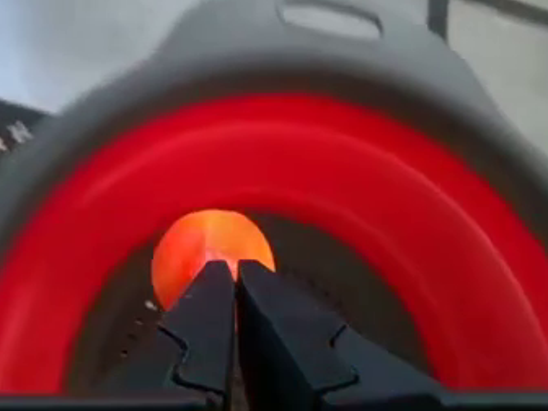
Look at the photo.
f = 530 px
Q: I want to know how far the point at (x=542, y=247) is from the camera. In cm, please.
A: 17.4
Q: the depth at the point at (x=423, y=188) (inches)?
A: 6.8
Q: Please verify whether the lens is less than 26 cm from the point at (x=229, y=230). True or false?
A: True.
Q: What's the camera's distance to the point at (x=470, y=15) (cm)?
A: 188.3
